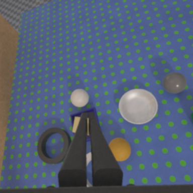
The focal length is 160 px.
- Can you tell how far the ball at x=120, y=148 is from the camera? Answer in millimetres. Number only.
= 373
- How much distance separates the camera from the bowl at x=138, y=106? Answer in millimetres. Number only.
= 451
- From the camera's point of view, which is nearer: pixel x=57, y=13 or pixel x=133, y=59?
= pixel x=133, y=59
